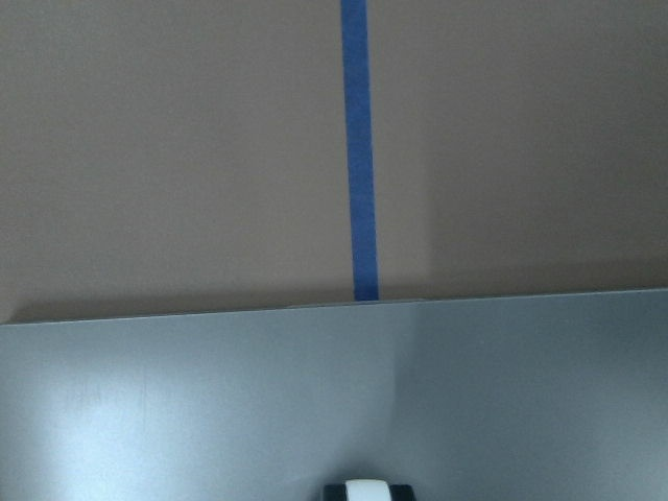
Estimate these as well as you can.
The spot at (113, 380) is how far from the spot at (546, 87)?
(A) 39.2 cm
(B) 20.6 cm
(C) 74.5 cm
B
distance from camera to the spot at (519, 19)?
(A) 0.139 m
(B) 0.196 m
B
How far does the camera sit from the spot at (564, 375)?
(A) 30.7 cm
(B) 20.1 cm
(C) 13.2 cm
B
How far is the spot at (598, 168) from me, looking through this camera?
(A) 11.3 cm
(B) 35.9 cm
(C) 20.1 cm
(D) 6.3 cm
C
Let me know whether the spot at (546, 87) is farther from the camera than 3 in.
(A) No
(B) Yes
B
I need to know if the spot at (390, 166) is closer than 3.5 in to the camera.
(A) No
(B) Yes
A
